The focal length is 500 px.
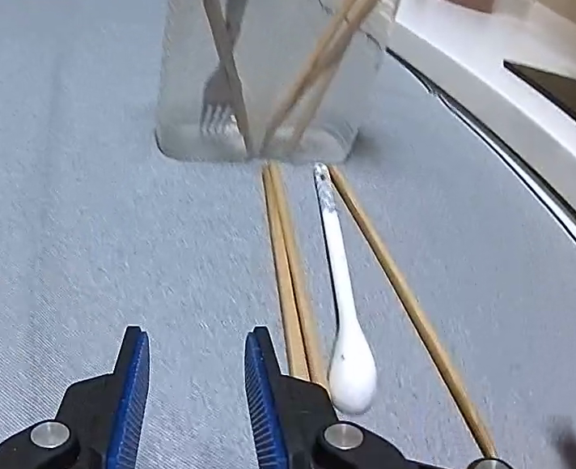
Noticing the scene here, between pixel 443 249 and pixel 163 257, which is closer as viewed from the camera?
pixel 163 257

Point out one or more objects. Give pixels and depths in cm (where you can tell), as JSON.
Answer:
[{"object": "white spoon", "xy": [349, 330], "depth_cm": 22.8}, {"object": "clear cup", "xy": [268, 46]}, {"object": "single chopstick", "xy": [409, 305], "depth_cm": 26.3}, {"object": "grey mat", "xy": [53, 208], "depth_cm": 25.0}]

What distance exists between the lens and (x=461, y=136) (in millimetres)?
453

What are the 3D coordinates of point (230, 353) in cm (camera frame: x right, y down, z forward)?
(-2.4, 5.2, 21.4)

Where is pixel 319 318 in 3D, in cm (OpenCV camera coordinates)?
(1.6, 4.1, 24.3)

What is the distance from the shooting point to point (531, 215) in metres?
0.377

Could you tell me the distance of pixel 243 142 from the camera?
1.066 ft

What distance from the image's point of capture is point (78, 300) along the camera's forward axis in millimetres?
211

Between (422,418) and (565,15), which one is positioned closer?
(422,418)

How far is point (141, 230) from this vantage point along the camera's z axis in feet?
0.843

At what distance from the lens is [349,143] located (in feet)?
1.183

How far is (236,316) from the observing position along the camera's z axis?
231 millimetres

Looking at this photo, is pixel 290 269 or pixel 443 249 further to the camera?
pixel 443 249

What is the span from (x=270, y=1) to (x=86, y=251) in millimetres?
173

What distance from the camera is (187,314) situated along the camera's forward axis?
0.734 ft

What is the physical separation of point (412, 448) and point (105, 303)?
153 millimetres

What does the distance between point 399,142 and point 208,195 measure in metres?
0.192
